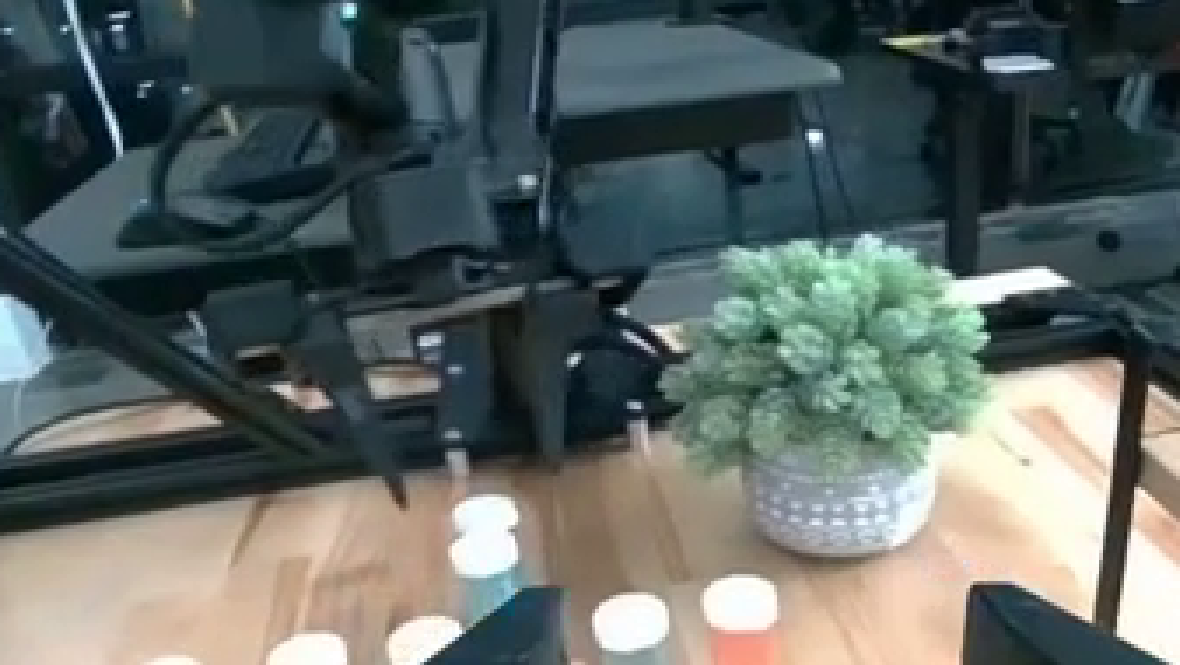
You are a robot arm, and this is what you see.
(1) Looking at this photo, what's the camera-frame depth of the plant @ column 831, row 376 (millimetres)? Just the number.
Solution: 477
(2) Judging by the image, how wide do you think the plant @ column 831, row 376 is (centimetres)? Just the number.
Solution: 12.5
